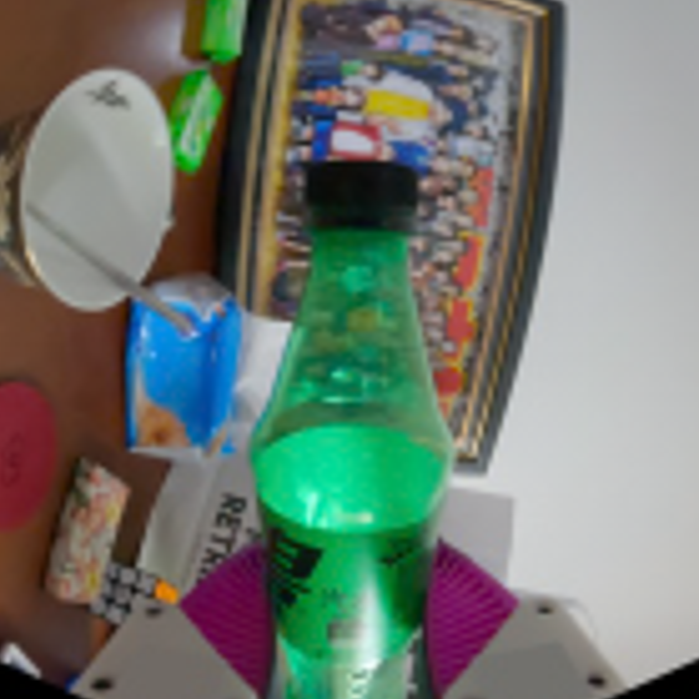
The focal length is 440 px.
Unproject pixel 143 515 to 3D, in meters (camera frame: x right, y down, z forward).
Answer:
(-0.196, 0.155, 0.364)

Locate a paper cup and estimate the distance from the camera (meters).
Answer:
(88, 173), 0.162 meters

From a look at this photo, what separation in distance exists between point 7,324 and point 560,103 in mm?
532

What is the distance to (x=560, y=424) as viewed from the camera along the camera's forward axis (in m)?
0.570

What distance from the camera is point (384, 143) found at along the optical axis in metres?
0.424

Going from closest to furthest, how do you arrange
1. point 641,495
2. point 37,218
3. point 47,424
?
point 37,218 < point 47,424 < point 641,495

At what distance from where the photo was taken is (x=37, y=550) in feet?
0.700

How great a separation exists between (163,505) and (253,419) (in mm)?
146

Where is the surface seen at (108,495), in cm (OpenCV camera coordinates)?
(-17.9, 10.6, 27.7)

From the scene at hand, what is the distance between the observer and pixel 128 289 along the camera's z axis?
0.542 feet

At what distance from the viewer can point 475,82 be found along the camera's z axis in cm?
40.5

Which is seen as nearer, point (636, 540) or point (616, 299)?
point (616, 299)

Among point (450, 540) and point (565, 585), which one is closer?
point (450, 540)

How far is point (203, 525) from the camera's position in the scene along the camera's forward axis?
379 millimetres

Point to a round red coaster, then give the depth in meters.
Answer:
(17, 450), 0.198 meters

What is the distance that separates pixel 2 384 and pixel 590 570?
0.885 metres

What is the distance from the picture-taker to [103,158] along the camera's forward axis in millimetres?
162

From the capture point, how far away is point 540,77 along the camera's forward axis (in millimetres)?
386

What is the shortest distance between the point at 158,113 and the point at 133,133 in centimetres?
1.4

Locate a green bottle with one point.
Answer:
(344, 440)
